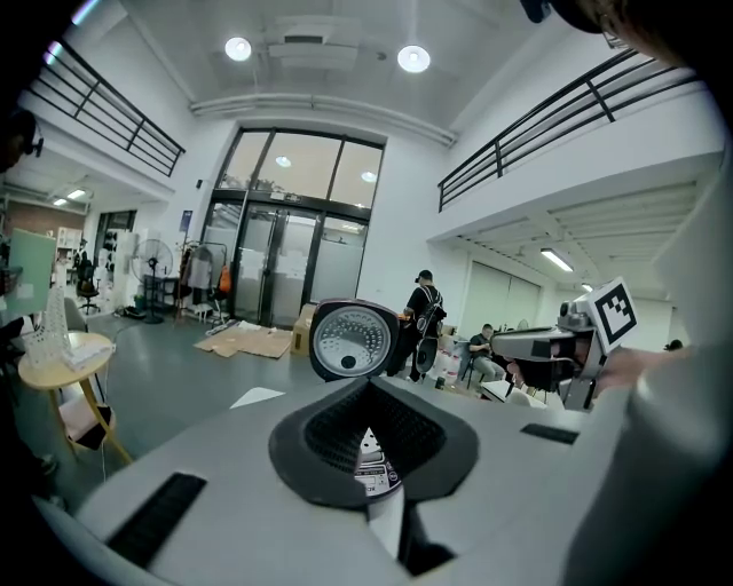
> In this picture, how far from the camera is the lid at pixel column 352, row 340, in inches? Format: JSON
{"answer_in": 20.0}
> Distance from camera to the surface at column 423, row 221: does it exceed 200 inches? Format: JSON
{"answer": false}
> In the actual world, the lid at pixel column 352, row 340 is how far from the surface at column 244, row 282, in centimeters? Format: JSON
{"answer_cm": 344.8}
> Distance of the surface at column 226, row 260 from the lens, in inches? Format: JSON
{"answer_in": 103.8}
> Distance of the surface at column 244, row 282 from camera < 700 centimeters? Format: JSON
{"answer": true}
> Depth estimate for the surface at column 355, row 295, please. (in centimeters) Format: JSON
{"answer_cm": 328.1}
